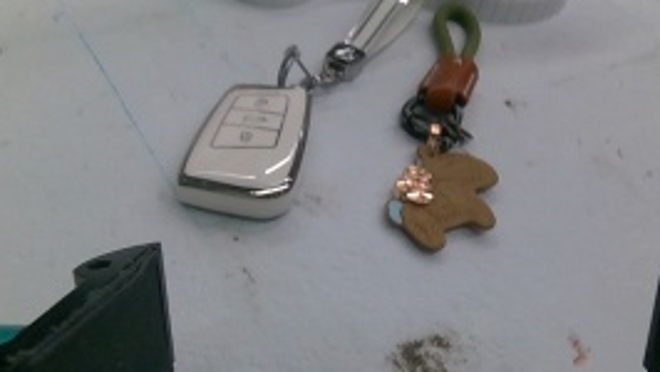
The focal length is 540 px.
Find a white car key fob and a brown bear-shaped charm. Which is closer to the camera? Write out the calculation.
White car key fob: pixel (239, 169), depth ~ 18.4 cm
Brown bear-shaped charm: pixel (455, 209), depth ~ 20.8 cm
Compare the depths: 18.4 < 20.8
Answer: white car key fob
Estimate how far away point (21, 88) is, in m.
0.21
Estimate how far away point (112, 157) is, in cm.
19.7
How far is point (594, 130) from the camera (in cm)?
27.1
